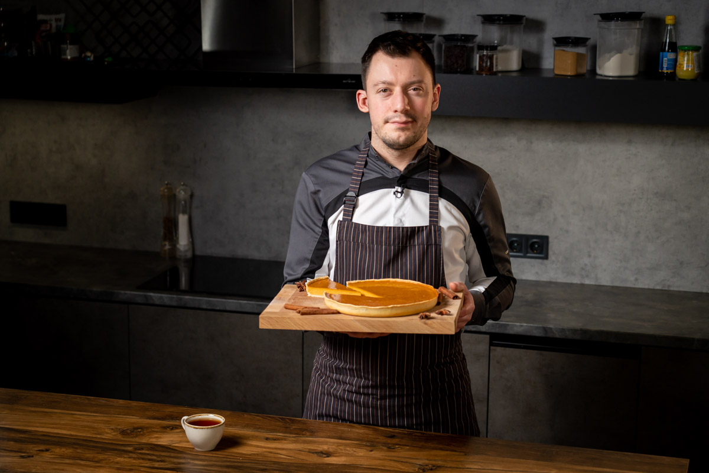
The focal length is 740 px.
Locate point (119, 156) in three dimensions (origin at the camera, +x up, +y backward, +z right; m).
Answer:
(0.37, -3.45, -1.10)

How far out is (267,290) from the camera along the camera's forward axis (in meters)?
2.96

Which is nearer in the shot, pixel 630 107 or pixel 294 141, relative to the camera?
pixel 630 107

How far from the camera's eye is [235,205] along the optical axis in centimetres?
337

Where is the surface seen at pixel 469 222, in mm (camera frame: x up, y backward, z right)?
(36, -1861, 289)

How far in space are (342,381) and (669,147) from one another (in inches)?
71.0

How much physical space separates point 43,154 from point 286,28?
1.48m

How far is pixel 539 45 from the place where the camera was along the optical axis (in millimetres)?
2912

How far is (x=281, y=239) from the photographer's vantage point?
335cm

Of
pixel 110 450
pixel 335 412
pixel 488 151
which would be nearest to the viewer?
pixel 110 450

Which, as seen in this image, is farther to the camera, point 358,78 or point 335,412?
point 358,78

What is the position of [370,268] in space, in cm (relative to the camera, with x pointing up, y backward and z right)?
(-8, -182, 4)

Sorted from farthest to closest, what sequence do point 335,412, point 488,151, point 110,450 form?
point 488,151, point 335,412, point 110,450

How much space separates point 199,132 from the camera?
334 cm

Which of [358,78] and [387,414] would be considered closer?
[387,414]

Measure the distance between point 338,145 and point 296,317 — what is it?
1797 mm

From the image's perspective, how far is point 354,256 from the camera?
1.82 m

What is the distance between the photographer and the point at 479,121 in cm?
305

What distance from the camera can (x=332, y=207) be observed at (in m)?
1.89

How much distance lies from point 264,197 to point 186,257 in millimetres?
463

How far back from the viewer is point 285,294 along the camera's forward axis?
1.65m

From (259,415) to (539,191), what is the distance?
5.78ft

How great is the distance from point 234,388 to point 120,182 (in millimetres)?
1181
